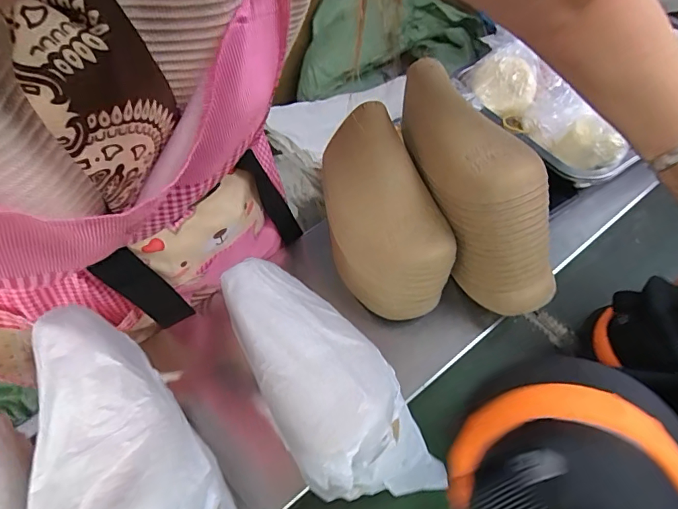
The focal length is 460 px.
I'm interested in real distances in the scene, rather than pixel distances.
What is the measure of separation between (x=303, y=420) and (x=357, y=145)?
26.4 centimetres

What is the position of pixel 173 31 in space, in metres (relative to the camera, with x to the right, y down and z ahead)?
(-0.079, -0.107, 0.225)

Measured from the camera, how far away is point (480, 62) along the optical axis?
60.1 cm

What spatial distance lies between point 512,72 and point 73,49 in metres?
0.544

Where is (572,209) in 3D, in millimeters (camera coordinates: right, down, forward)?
(281, -54, 528)

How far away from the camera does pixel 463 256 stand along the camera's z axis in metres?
0.434

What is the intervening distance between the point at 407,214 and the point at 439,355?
6.01 inches

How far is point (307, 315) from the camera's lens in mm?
411

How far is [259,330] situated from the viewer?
0.392 meters

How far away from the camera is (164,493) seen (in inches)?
10.57

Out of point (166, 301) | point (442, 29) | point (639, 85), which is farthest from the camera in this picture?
point (442, 29)

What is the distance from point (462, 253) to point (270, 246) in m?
0.232

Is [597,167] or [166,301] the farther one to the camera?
[597,167]

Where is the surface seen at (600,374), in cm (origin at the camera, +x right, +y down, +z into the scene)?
(10.6, 4.9, 17.8)

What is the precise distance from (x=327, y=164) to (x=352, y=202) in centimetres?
6.3

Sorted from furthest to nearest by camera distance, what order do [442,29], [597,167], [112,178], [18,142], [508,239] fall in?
[442,29] → [597,167] → [508,239] → [112,178] → [18,142]

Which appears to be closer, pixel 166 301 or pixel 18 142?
pixel 18 142

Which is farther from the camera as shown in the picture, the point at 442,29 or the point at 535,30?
the point at 442,29

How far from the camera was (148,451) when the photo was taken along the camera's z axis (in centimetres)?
28.8

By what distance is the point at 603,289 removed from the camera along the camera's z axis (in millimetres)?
581

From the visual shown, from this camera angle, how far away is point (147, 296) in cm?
41.1

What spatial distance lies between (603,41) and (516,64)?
29.1 cm

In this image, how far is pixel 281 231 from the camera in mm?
558
